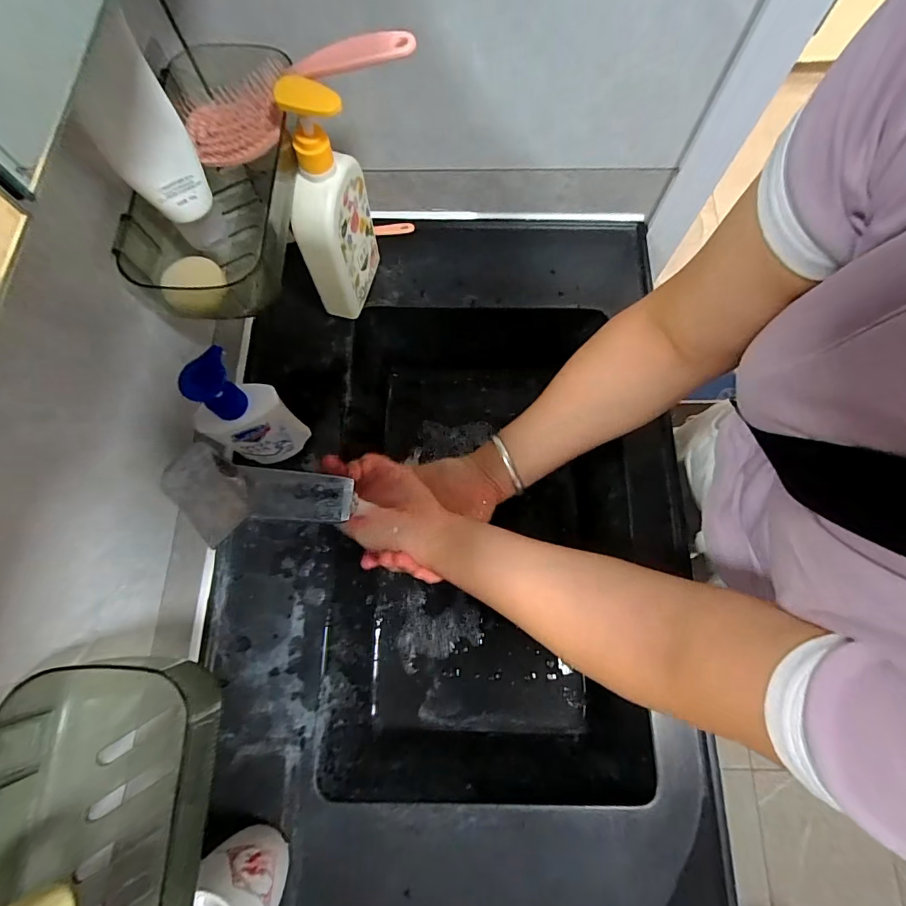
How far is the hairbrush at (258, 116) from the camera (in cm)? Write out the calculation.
Edge pixels: (196, 151), (408, 31)
Actual size across the view: about 20.2 cm
Size in the image = sqrt((408 - 196)^2 + (151 - 31)^2) = 244 px
Focal length: about 450 px
Distance from the camera = focal length * actual size / size in the image = 450 * 20.2 / 244 = 37.3 cm
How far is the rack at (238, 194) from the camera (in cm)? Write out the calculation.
Edge pixels: (226, 44), (192, 319)
Actual size across the view: about 24.2 cm
Size in the image = sqrt((226 - 192)^2 + (319 - 44)^2) = 277 px
Distance from the camera = focal length * actual size / size in the image = 450 * 24.2 / 277 = 39.3 cm
